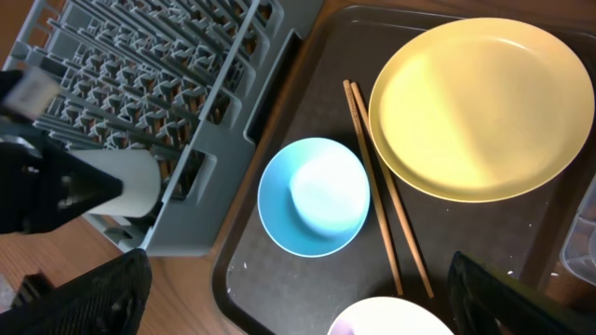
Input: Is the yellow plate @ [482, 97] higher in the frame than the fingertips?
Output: Yes.
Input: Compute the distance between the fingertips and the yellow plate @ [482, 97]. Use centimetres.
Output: ~29.5 cm.
